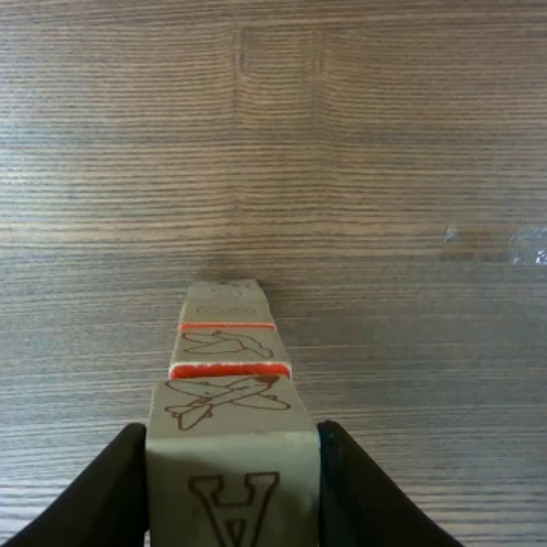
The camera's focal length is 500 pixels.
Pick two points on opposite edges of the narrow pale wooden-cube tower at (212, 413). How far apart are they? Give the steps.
Real size ~ 3.0 cm
Endpoints: (151, 413), (307, 413)
Size in pixels = 307 - 151 = 156 px
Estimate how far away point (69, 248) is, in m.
0.231
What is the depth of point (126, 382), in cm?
24.3
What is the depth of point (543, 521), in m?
0.266
